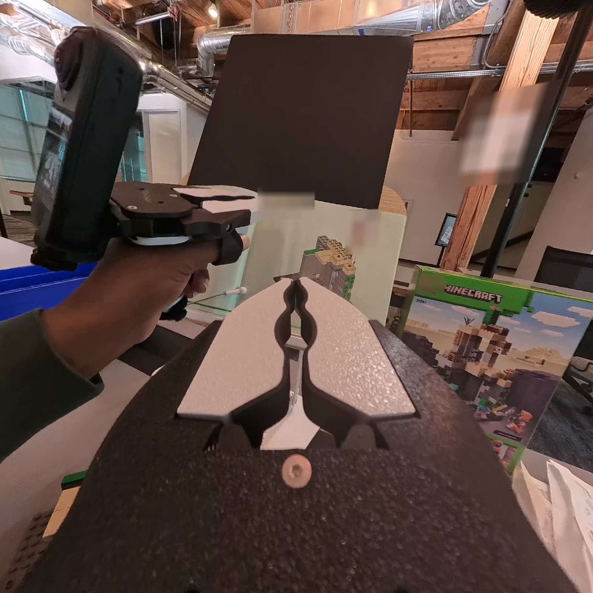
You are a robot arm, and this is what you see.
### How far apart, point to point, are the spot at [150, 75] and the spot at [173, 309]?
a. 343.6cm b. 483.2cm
b

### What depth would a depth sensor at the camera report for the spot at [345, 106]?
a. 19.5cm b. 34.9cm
b

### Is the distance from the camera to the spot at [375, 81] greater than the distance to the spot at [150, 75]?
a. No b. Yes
a

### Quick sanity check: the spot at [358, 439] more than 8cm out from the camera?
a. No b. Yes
a

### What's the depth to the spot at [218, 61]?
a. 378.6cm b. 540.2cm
a

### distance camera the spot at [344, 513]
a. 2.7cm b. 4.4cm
b

